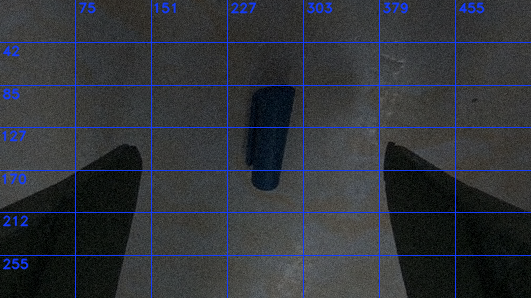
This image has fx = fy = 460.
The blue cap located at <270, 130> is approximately 1.4 centimetres in width.
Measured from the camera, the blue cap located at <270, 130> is 16.4 centimetres away.
